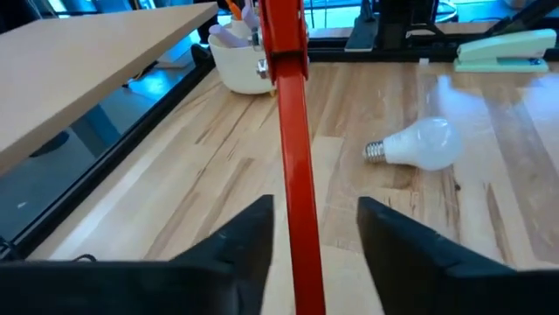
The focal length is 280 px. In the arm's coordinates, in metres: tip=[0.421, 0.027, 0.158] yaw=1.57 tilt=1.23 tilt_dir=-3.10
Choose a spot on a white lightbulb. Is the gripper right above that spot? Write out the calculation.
White lightbulb: pixel (424, 147)
Where the gripper would land: (308, 209)
Gap right in the image ≈ 0.129 m
Gap up in the image ≈ 0.171 m
Image right, in the arm's axes = (cos(yaw), sin(yaw)) = (cos(1.57), sin(1.57)) = (0.001, 1.000)
Image up, in the arm's axes = (-sin(yaw), cos(yaw)) = (-1.000, 0.001)
Move = gap right * image right + gap up * image up = 0.129 * (0.001, 1.000) + 0.171 * (-1.000, 0.001) = (-0.171, 0.129) m
Target = tip + move = (0.421, 0.027) + (-0.171, 0.129) = (0.250, 0.156) m
Length of the move = sqrt((-0.171)^2 + 0.129^2) = 0.214 m
Lined up (within 0.02 m)? 0.214 >= 0.02, so no
